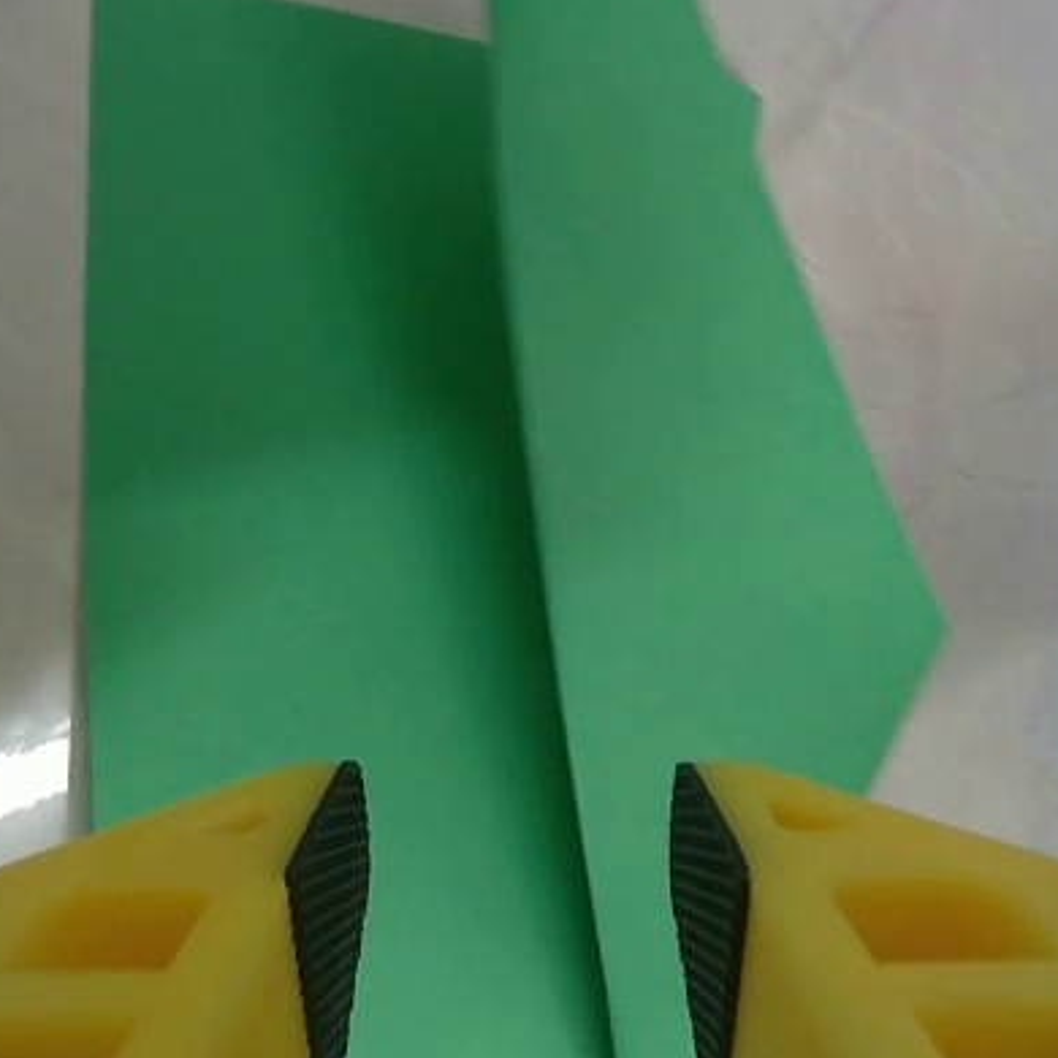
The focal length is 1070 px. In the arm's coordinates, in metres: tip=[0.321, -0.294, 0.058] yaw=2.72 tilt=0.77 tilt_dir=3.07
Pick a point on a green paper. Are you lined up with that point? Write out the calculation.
Green paper: at (310, 557)
Where the gripper would land if lowered straight down: (286, 672)
Offset right in the image ≈ 0.003 m
Offset up in the image ≈ 0.013 m
Image right, in the arm's axes = (cos(yaw), sin(yaw)) = (cos(2.72), sin(2.72)) = (-0.912, 0.409)
Image up, in the arm's axes = (-sin(yaw), cos(yaw)) = (-0.409, -0.912)
Move = offset right × image right + offset up × image up = 0.003 × (-0.912, 0.409) + 0.013 × (-0.409, -0.912) = (-0.008, -0.011) m
New position = tip + move = (0.321, -0.294) + (-0.008, -0.011) = (0.313, -0.305) m
Distance to move = √((-0.008)² + (-0.011)²) = 0.014 m
Lined up (within 0.02 m)? 0.014 < 0.02, so yes
